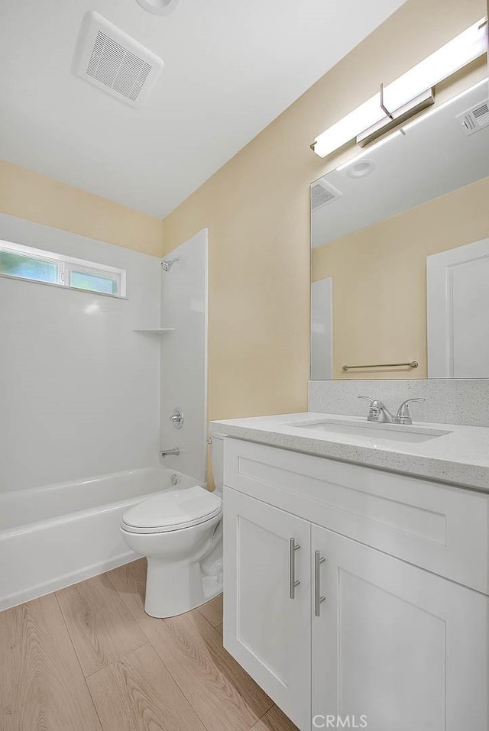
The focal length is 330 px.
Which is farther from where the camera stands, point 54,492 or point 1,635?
point 54,492

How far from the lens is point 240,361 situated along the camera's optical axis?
2.01 m

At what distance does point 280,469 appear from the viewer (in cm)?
96

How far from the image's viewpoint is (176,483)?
2.43 m

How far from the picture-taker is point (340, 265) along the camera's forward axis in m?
1.50

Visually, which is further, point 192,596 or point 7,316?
point 7,316

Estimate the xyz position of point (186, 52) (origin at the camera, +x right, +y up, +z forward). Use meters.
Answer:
(-0.26, 1.39, 1.46)

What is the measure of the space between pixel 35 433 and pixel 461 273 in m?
2.51

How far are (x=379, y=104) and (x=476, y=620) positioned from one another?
5.40ft

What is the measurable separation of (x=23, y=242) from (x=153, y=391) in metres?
1.40

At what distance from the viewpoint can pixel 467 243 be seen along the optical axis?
111 cm

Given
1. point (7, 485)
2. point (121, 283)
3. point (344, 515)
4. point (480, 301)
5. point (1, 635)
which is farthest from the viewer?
point (121, 283)

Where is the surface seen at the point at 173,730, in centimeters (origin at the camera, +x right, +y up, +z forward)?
(-22, -111, 100)

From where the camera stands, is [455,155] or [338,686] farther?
[455,155]

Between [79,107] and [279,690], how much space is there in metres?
2.64

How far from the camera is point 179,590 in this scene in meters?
1.53

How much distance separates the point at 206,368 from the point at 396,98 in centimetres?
169

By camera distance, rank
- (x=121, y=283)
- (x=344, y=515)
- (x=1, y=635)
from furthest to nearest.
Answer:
(x=121, y=283) > (x=1, y=635) > (x=344, y=515)

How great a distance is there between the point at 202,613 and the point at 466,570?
135 centimetres

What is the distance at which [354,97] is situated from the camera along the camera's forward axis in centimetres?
145

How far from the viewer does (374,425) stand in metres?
1.19

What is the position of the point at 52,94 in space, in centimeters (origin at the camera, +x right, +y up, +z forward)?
(-98, 138, 168)

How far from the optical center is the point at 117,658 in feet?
4.16
